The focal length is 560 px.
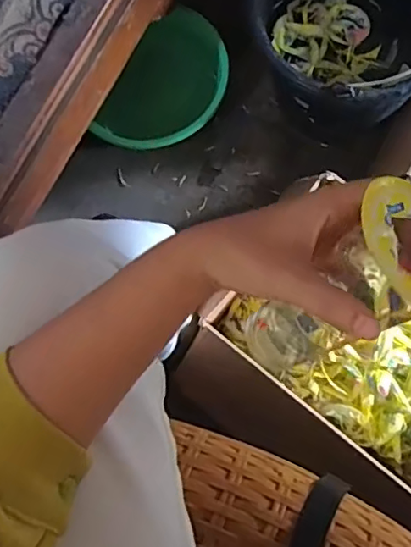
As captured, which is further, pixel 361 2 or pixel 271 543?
pixel 361 2

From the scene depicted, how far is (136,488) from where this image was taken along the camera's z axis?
0.394m

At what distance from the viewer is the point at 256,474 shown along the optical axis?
1.536ft

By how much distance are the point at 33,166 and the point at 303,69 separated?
36.6 cm

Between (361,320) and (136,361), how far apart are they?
0.126 metres

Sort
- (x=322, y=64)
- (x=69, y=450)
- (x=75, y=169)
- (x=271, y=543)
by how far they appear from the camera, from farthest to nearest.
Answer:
(x=75, y=169) > (x=322, y=64) > (x=271, y=543) > (x=69, y=450)

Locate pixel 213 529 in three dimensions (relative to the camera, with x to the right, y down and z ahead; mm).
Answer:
(9, 186, 447)

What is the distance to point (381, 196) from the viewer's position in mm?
245

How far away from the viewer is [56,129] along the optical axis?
59.0 centimetres

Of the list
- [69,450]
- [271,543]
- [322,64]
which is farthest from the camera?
[322,64]

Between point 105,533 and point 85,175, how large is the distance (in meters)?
0.543

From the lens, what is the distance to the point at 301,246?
0.279 metres

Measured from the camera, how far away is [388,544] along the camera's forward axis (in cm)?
44.9

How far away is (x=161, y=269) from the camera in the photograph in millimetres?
290

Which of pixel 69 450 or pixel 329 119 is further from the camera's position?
pixel 329 119

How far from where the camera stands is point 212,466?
463mm

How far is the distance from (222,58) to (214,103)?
7.6 cm

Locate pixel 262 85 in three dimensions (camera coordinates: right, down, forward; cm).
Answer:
(8.8, -29.2, 82.3)

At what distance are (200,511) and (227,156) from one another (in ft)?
1.766

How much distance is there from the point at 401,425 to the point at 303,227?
48.3cm

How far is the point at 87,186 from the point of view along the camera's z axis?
82.5 centimetres

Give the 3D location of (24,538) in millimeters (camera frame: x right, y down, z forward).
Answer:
(-89, 130, 316)

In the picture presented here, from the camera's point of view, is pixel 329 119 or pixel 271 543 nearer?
pixel 271 543
